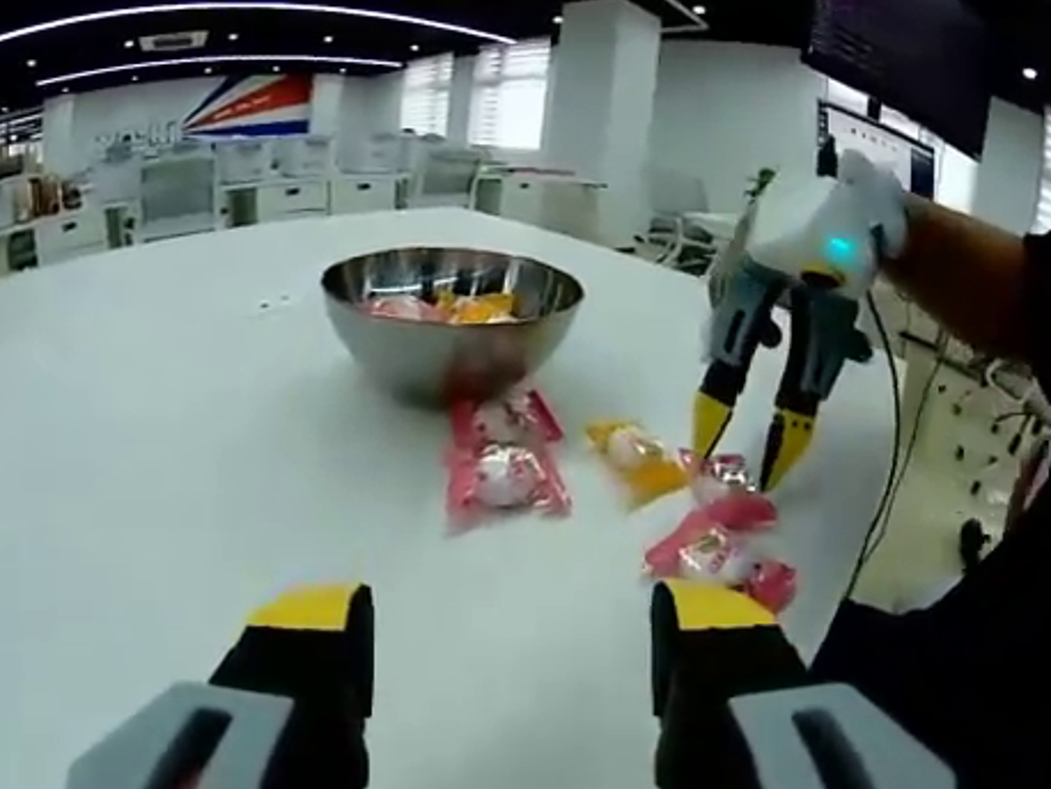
the yellow packet at column 639, row 457 width, estimated - 3.6 centimeters
range the metal bowl at column 423, row 361 to the yellow packet at column 639, row 457 - 14.9 centimeters
distance from camera to the metal bowl - 29.9 centimeters
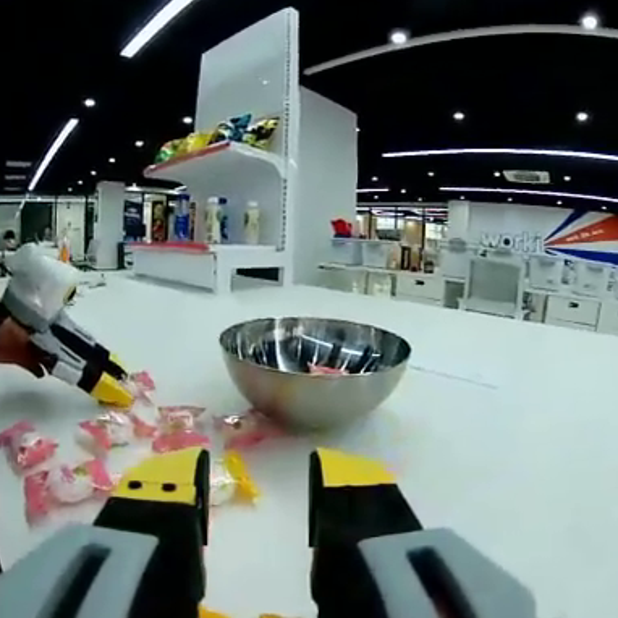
the shiny steel bowl width, estimated - 15.4 centimeters
distance from camera to the shiny steel bowl - 39.9 centimeters
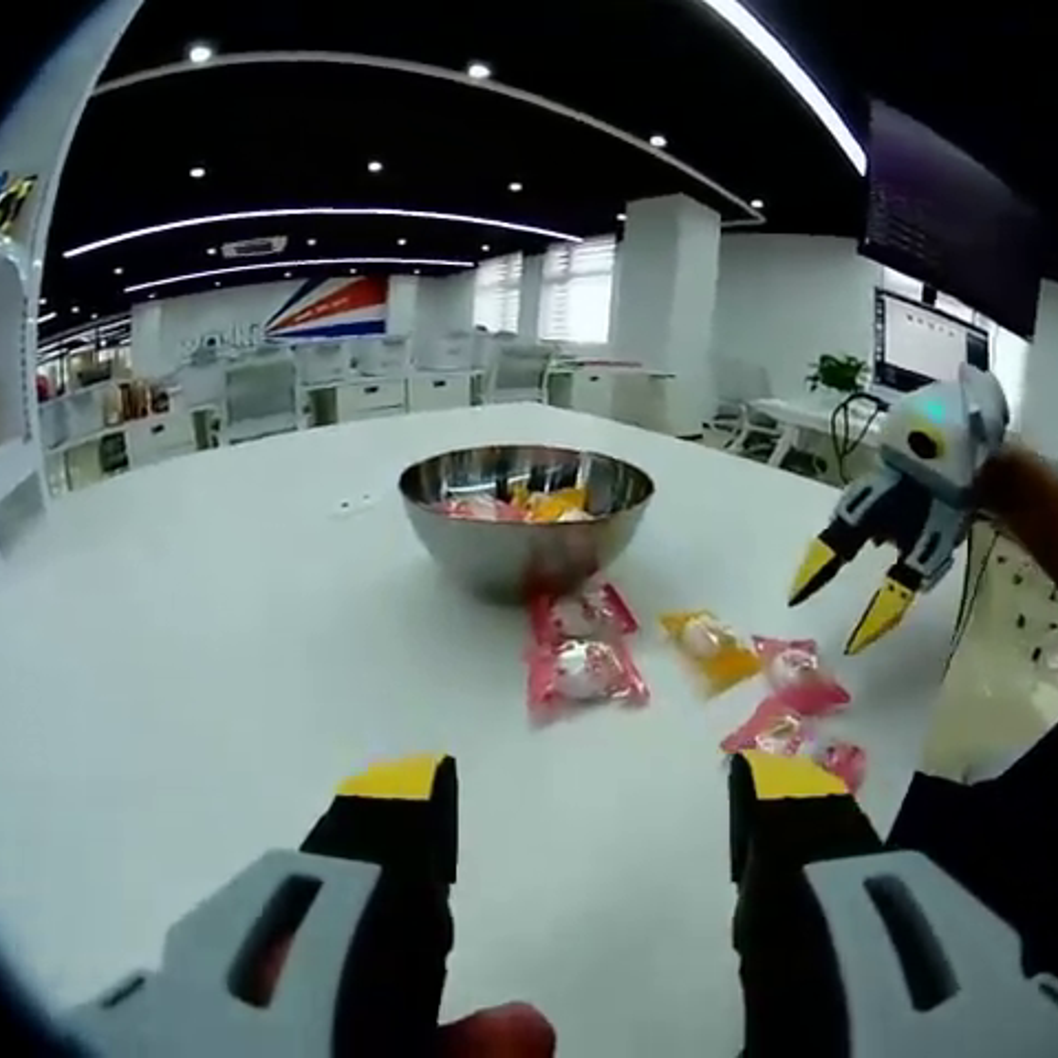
the pink packet at column 571, row 673 width, estimated - 4.1 centimeters
distance from camera to the metal bowl - 29.4 centimeters
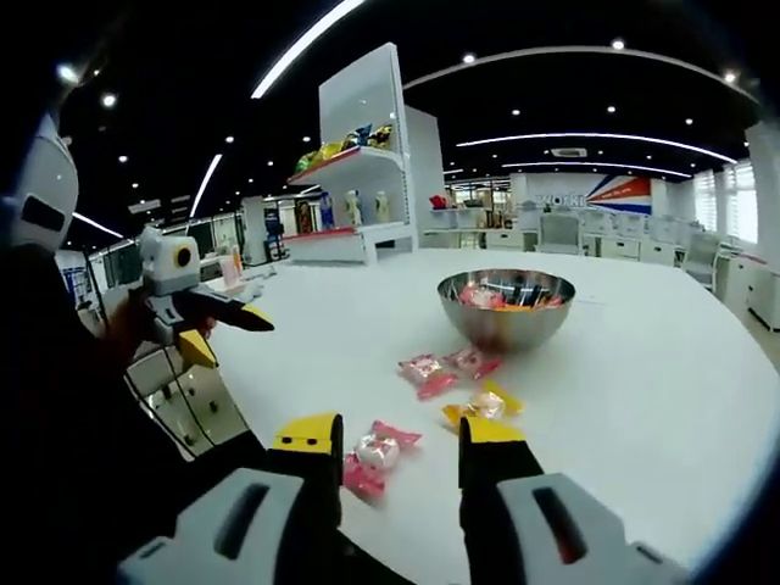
distance from camera to the bowl - 35.9 centimeters
